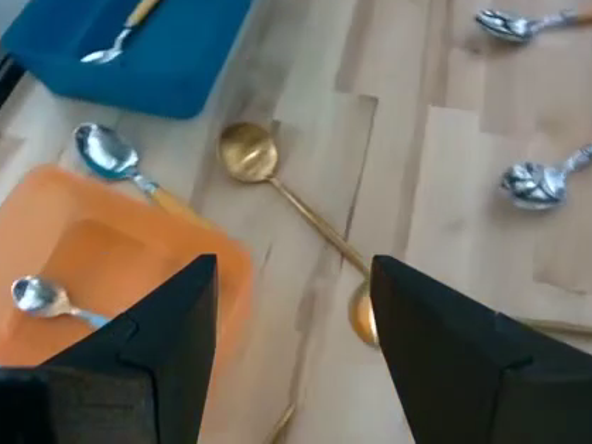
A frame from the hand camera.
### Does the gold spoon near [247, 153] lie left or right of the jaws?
left

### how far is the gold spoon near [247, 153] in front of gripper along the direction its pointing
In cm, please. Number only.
26.6

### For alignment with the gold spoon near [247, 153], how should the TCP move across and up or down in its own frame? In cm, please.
left 1.6 and down 4.1

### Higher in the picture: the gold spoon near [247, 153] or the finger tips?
the gold spoon near [247, 153]

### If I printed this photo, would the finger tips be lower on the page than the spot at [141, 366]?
no

